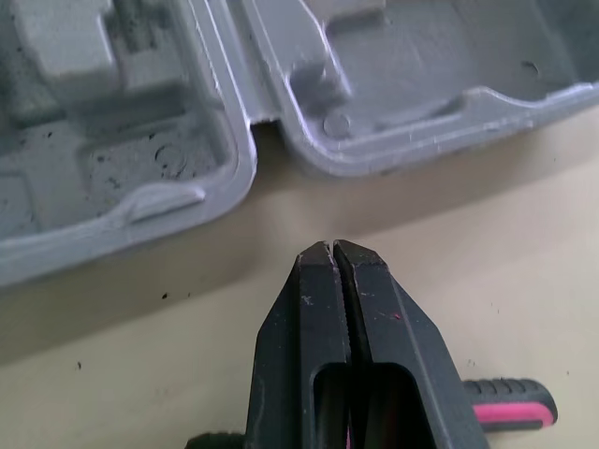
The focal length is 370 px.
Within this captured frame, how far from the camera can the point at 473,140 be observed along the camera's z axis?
0.337ft

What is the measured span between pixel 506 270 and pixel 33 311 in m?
0.13

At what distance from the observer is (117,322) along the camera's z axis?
0.09 metres

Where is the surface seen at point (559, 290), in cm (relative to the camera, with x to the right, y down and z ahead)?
(7.8, 2.0, 11.0)

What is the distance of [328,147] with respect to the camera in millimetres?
88

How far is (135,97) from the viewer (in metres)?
0.09

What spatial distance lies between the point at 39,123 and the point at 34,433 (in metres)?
0.07

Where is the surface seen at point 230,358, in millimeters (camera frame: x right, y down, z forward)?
(-17, 33, 89)

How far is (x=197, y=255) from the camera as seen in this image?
92mm

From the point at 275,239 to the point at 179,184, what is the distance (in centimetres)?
2.9

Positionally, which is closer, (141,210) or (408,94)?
(141,210)

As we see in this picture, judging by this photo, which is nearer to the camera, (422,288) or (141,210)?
(141,210)

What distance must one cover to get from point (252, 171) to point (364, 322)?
4.2 centimetres

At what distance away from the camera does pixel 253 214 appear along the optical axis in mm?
97

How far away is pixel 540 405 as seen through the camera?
0.313 feet

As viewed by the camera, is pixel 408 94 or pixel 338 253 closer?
pixel 338 253

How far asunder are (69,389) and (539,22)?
18.3cm

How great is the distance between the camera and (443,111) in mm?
109

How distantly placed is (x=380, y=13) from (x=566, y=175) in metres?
0.08

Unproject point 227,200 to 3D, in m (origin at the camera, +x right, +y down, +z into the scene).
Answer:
(-0.016, -0.005, 0.081)

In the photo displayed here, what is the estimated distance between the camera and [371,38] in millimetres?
115
